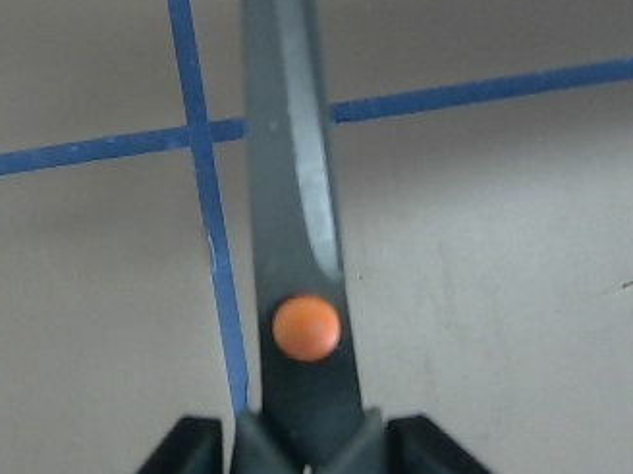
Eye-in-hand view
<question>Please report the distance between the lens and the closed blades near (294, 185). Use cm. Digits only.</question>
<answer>13.4</answer>
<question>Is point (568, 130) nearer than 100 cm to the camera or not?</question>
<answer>Yes</answer>
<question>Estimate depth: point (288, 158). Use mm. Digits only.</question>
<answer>135</answer>
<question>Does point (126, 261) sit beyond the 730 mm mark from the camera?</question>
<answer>No</answer>
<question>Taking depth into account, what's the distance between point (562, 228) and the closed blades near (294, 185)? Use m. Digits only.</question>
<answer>0.330</answer>
